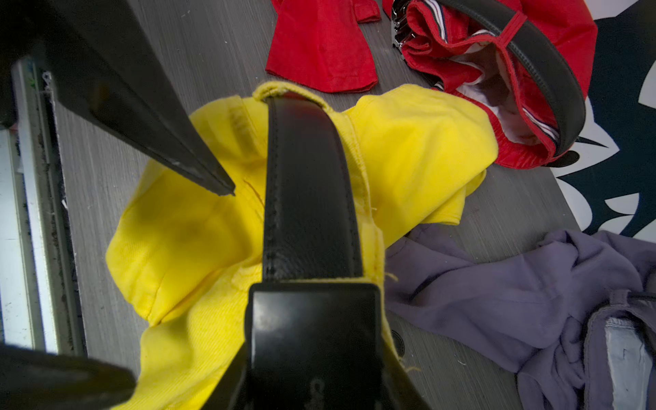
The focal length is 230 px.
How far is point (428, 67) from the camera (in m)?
0.350
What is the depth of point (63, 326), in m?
0.231
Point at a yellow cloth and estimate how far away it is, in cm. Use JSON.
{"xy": [418, 137], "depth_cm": 21.0}
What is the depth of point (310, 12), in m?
0.345
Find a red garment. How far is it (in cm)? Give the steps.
Location: (319, 54)
Edges: (271, 46), (368, 46)
Apparent size = 368 - 271 = 97 px
True size ≈ 14.7 cm
Depth = focal length * true size / apparent size = 230 * 14.7 / 97 = 34.9 cm
